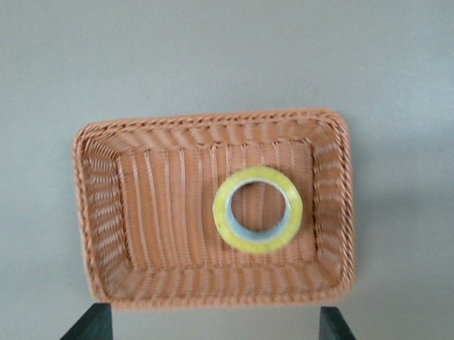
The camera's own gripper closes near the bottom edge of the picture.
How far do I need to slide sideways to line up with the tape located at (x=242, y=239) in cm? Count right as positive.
1.5
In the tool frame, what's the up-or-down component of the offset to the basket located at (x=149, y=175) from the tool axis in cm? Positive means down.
-5.7
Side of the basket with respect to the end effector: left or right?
left
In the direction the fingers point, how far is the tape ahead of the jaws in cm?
28.7
